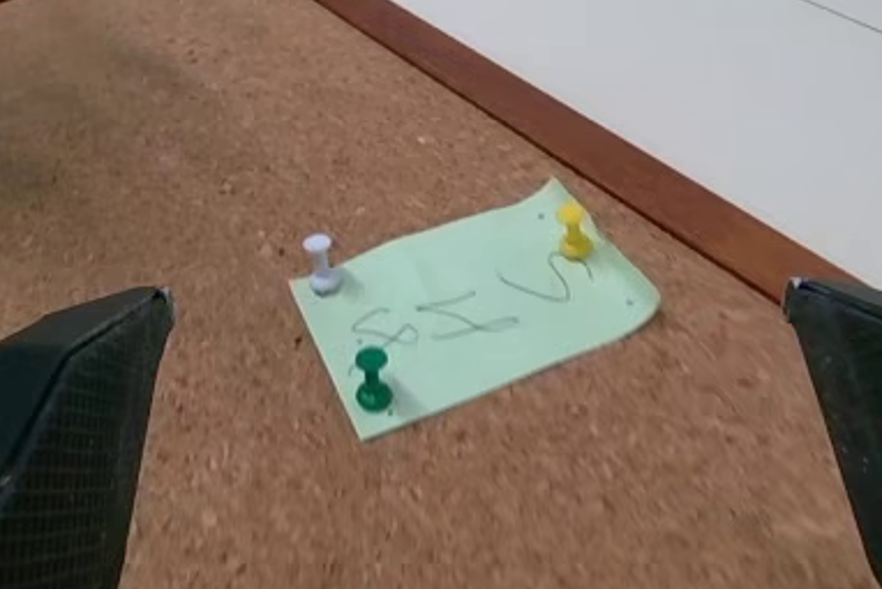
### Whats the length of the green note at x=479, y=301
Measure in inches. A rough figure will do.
about 3in

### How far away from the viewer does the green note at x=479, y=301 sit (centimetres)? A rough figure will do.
about 21cm

